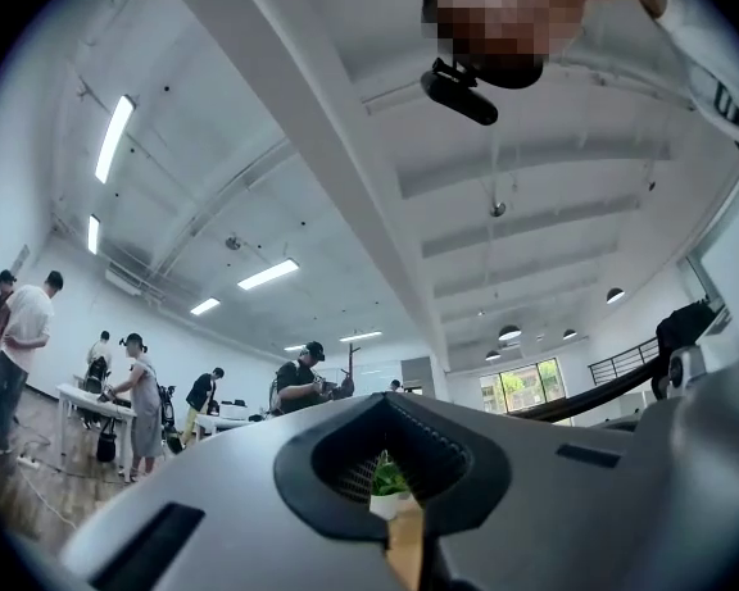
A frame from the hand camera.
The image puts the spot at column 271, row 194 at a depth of 2.64 meters.
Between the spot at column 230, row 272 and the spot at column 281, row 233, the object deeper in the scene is the spot at column 230, row 272.
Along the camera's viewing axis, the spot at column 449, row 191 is 2.68 meters out.
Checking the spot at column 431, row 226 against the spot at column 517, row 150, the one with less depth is the spot at column 517, row 150.
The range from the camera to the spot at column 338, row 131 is 0.80 meters.
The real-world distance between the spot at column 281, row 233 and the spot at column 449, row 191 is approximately 2.94 meters.
